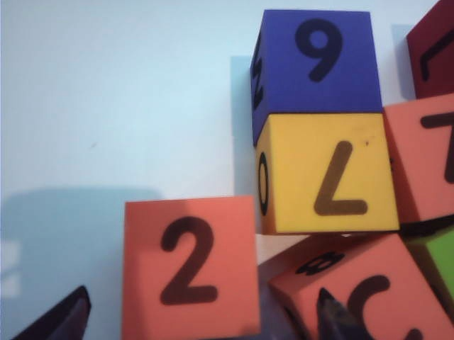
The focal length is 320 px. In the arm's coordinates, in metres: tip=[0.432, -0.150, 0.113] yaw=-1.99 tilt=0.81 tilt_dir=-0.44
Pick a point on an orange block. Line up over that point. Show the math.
Orange block: at (191, 286)
Spot straight below the gripper: (205, 294)
Error right in the picture ≈ -0.005 m
Error up in the picture ≈ 0.003 m
Picture right, in the arm's axes = (cos(yaw), sin(yaw)) = (cos(-1.99), sin(-1.99)) = (-0.407, -0.913)
Picture up, in the arm's axes = (-sin(yaw), cos(yaw)) = (0.913, -0.407)
Move = error right × picture right + error up × picture up = -0.005 × (-0.407, -0.913) + 0.003 × (0.913, -0.407) = (0.005, 0.003) m
New position = tip + move = (0.432, -0.150) + (0.005, 0.003) = (0.437, -0.147) m
Distance to move = √(0.005² + 0.003²) = 0.006 m
Lined up before moving (within 0.02 m)? 0.006 < 0.02, so yes
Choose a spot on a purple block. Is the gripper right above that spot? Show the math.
Purple block: at (314, 64)
Spot straight below the gripper: (205, 294)
Error right in the picture ≈ 0.044 m
Error up in the picture ≈ 0.097 m
Picture right, in the arm's axes = (cos(yaw), sin(yaw)) = (cos(-1.99), sin(-1.99)) = (-0.407, -0.913)
Picture up, in the arm's axes = (-sin(yaw), cos(yaw)) = (0.913, -0.407)
Move = error right × picture right + error up × picture up = 0.044 × (-0.407, -0.913) + 0.097 × (0.913, -0.407) = (0.071, -0.080) m
New position = tip + move = (0.432, -0.150) + (0.071, -0.080) = (0.503, -0.230) m
Distance to move = √(0.071² + (-0.080)²) = 0.107 m
Lined up (within 0.02 m)? 0.107 ≥ 0.02, so no
